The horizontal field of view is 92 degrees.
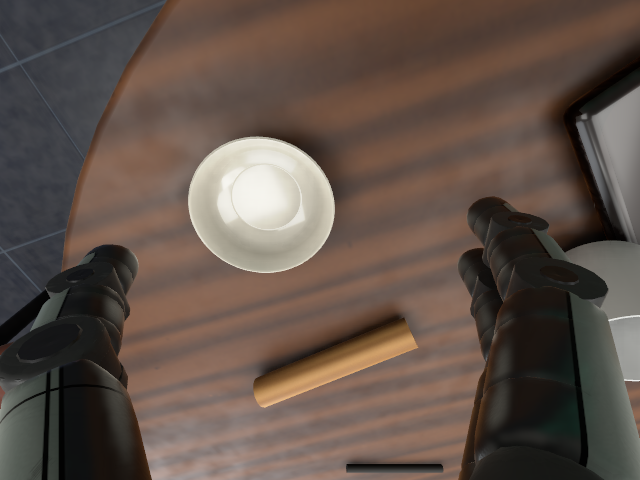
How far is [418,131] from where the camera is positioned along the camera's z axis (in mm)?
276

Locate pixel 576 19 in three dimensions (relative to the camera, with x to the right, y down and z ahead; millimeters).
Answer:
(202, -174, 245)

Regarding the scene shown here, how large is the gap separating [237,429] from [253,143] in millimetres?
409

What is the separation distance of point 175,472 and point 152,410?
15.0 cm

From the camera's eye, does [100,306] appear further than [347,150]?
No

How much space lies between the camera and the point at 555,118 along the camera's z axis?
27.8 cm

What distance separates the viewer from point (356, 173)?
0.290m

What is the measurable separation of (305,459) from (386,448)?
0.129 metres

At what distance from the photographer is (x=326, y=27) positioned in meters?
0.238

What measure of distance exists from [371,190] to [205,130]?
0.158 meters

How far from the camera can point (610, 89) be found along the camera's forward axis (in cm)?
24.8

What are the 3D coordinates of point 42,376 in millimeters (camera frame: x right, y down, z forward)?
(-56, 27, 63)

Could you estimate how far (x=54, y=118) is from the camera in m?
0.899

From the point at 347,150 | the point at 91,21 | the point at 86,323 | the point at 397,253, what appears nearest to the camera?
the point at 86,323

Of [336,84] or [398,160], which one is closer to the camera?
[336,84]

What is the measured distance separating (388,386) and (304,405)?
0.119 metres

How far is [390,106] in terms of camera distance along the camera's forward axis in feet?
0.871

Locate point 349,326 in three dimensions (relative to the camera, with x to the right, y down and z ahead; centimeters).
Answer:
(3.5, 10.4, 37.3)

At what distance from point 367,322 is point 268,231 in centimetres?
16.6

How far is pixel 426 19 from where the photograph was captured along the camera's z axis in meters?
0.239

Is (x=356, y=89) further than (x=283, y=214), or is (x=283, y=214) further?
(x=283, y=214)

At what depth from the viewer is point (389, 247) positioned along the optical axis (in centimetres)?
32.7

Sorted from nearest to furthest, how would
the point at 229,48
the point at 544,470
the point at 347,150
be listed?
the point at 544,470, the point at 229,48, the point at 347,150
